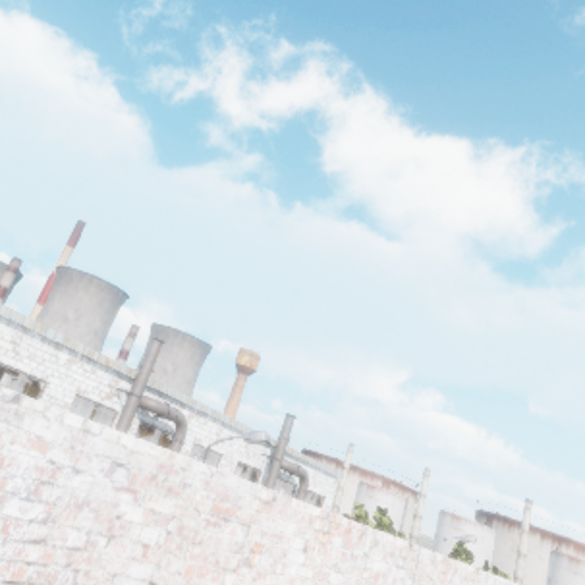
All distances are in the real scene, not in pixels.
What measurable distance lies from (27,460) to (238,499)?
1.63 meters

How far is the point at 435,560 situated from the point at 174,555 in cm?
453

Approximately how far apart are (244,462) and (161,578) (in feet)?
118

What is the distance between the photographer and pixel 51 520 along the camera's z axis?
340 centimetres

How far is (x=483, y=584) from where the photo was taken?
10.2 meters

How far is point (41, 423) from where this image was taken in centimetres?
324

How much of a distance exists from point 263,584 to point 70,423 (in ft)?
8.20

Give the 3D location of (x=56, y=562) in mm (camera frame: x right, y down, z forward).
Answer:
(-1254, 1356, 3477)

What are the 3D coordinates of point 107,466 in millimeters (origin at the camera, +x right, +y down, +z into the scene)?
(-1068, 930, 3666)

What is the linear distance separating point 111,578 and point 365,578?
356 centimetres

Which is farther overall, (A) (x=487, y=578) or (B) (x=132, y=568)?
(A) (x=487, y=578)

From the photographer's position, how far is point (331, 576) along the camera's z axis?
614cm

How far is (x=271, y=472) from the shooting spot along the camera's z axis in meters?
39.9

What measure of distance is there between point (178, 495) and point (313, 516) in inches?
73.1

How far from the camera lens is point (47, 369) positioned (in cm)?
2618

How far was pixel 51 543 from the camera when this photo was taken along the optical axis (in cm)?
342

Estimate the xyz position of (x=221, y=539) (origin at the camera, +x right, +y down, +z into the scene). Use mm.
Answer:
(-493, 1508, 4335)

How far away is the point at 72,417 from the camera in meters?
3.40

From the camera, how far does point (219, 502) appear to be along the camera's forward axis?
4265 mm
